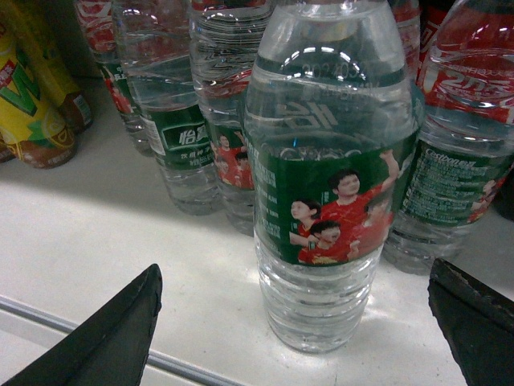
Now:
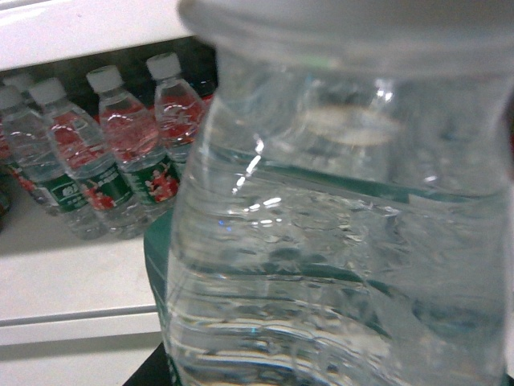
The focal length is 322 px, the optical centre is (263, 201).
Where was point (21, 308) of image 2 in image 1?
[78, 302]
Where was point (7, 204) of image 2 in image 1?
[89, 119]
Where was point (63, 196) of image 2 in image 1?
[178, 144]
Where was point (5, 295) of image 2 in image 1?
[60, 266]
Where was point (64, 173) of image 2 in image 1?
[194, 105]
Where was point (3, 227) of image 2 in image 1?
[78, 149]
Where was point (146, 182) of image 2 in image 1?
hidden
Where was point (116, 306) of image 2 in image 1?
[227, 373]
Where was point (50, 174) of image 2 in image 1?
[168, 100]
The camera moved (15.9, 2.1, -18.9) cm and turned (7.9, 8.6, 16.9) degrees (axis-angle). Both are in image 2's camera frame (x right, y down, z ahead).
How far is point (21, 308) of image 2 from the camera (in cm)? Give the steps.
In image 1: (78, 302)
Lens distortion: small
Corrected for the turn = (78, 302) rotated by (-7.9, -8.6, -16.9) degrees = (44, 434)
Shift in y = 434 - 308 = 126 px
Pixels from centre = 434 - 201 = 233 px
Depth = (focal length · move down - pixels from centre · move ahead) / shift = (322 · 2.1 - 233 · (-18.9)) / 126 = (676.2 - (-4403.7)) / 126 = 5079.9 / 126 = 40.3 cm
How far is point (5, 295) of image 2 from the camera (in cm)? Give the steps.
In image 1: (60, 266)
Lens distortion: small
Corrected for the turn = (60, 266) rotated by (-7.9, -8.6, -16.9) degrees = (12, 399)
Shift in y = 399 - 295 = 104 px
Pixels from centre = 399 - 201 = 198 px
Depth = (focal length · move down - pixels from centre · move ahead) / shift = (322 · 2.1 - 198 · (-18.9)) / 104 = (676.2 - (-3742.2)) / 104 = 4418.4 / 104 = 42.5 cm
